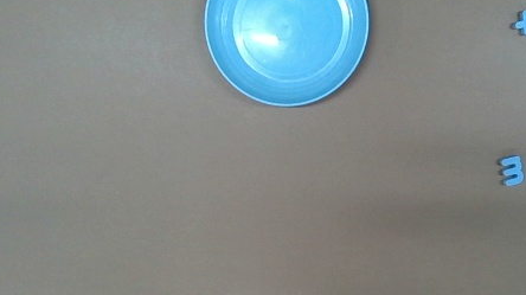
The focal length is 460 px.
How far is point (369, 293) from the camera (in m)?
0.626
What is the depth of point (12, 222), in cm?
62.6
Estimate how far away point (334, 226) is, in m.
0.613
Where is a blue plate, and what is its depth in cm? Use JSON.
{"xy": [286, 5], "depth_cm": 56.8}
